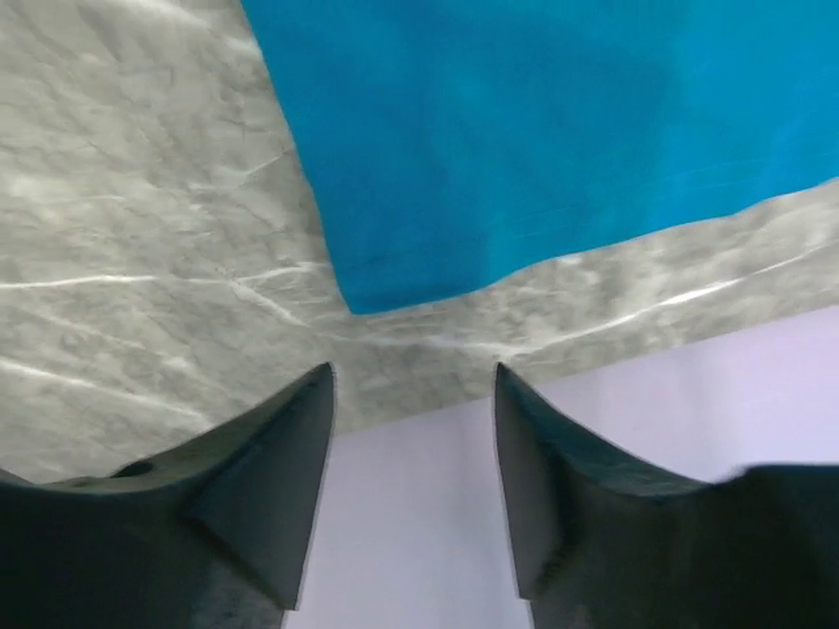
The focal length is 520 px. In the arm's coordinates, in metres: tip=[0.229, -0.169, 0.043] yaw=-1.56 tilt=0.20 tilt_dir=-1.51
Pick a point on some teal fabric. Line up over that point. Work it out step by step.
Teal fabric: pixel (488, 138)
Where the gripper would land: (394, 289)
Offset right in the picture ~ 0.029 m
Offset up in the picture ~ 0.053 m
Picture right, in the arm's axes = (cos(yaw), sin(yaw)) = (cos(-1.56), sin(-1.56)) = (0.011, -1.000)
Picture up, in the arm's axes = (-sin(yaw), cos(yaw)) = (1.000, 0.011)
Move = offset right * picture right + offset up * picture up = 0.029 * (0.011, -1.000) + 0.053 * (1.000, 0.011) = (0.053, -0.028) m
New position = tip + move = (0.229, -0.169) + (0.053, -0.028) = (0.282, -0.197) m
Distance to move = sqrt(0.053**2 + (-0.028)**2) = 0.060 m
Lined up before the move (within 0.02 m)? 0.060 >= 0.02, so no
